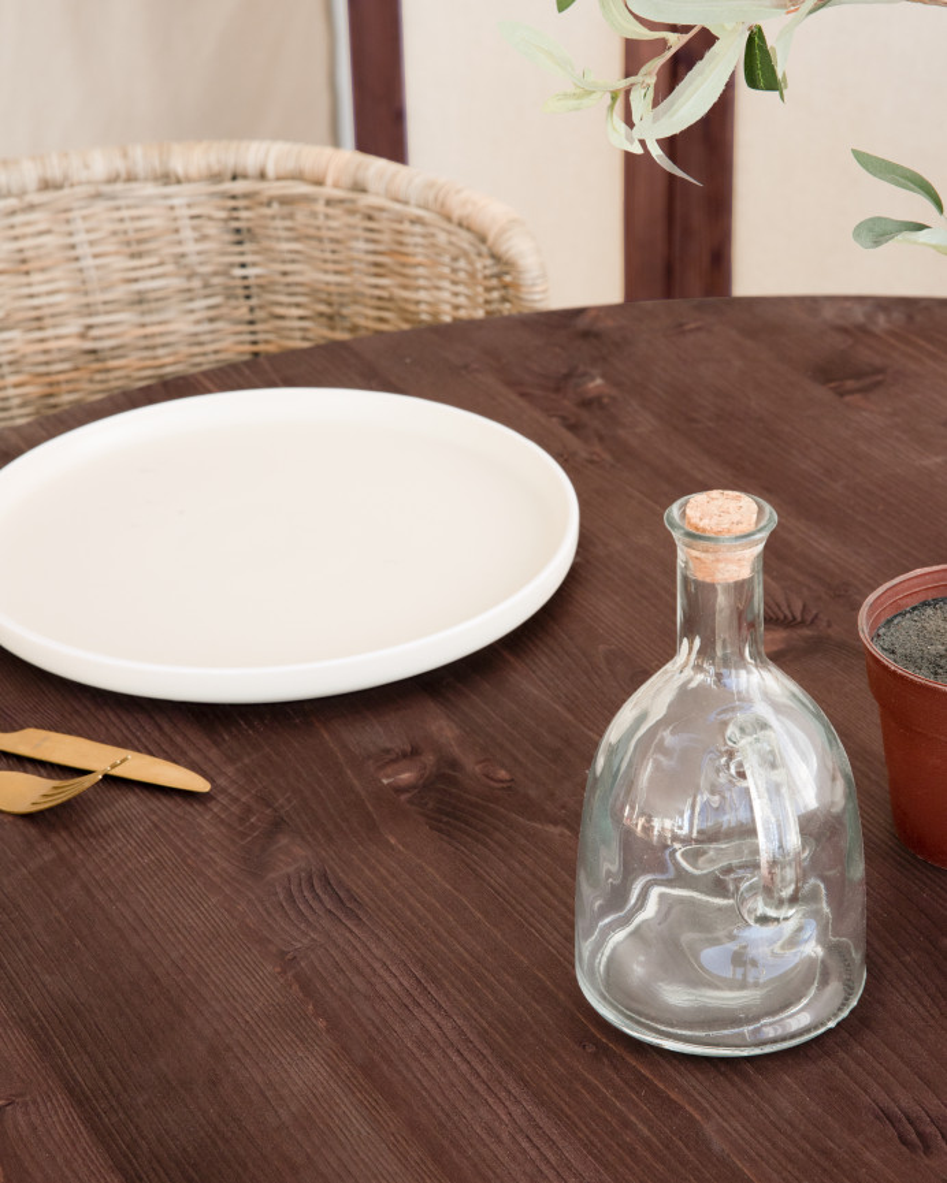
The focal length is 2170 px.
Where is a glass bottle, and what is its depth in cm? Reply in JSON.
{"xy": [719, 828], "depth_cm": 67.9}
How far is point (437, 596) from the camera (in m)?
0.96
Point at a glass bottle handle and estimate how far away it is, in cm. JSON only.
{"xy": [768, 821], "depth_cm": 67.5}
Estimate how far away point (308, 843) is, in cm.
80.0
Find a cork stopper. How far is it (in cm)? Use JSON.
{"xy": [720, 525], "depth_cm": 64.9}
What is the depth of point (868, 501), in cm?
100.9
